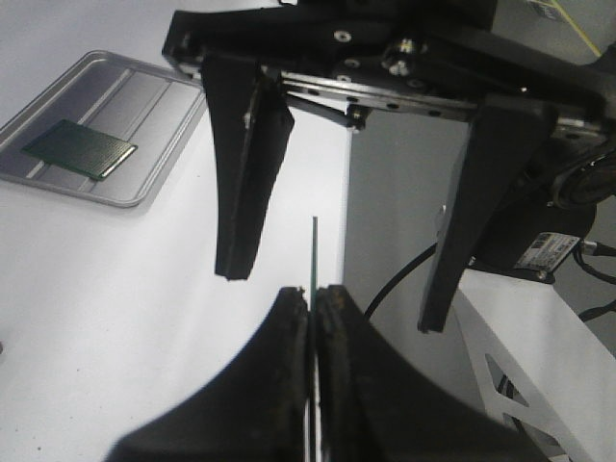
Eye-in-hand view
Input: Find out if point (208,52) is farther than 300 mm from the camera
True or false?
Output: false
Input: Estimate the distance from the camera to point (111,229). (in millimeters) Reply in plain English.
Output: It's 390 mm away.
Input: In terms of distance from the camera, by what margin does point (386,179) exceed point (18,414)? (in millimeters) Reply in plain English.
Output: Just about 1446 mm.
Input: Length of the straight line joining point (18,414) and point (208,52)? (in millimeters) Reply in plain English.
Output: Estimated: 249 mm.
Input: Estimate how far from the lens point (282,44) is. (in millimeters) Reply in plain English.
Output: It's 157 mm away.
